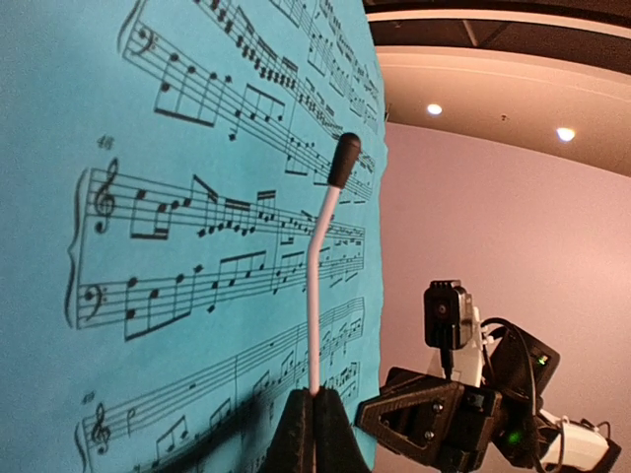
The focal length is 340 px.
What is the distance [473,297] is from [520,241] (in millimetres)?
162

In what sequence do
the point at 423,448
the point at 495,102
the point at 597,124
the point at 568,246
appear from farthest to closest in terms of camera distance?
the point at 495,102 > the point at 597,124 > the point at 568,246 > the point at 423,448

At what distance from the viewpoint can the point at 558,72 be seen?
1.585 meters

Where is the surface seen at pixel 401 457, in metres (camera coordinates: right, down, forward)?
(0.231, 0.585, 0.718)

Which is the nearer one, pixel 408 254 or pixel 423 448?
pixel 423 448

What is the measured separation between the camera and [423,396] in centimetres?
20.0

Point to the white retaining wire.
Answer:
(314, 296)

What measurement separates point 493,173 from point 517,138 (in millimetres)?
2644

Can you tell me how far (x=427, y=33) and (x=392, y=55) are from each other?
33.1 centimetres

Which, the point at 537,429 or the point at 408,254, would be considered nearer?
the point at 537,429

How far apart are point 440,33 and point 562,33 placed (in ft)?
2.854

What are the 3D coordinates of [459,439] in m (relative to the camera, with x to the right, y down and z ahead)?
(0.105, 0.148, 0.193)

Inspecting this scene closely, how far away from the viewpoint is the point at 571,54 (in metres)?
1.498

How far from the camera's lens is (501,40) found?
1791 mm

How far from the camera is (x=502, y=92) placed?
213.7 centimetres

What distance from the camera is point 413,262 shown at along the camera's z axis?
0.787 meters

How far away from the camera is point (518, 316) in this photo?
0.622m

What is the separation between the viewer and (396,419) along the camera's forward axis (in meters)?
0.217
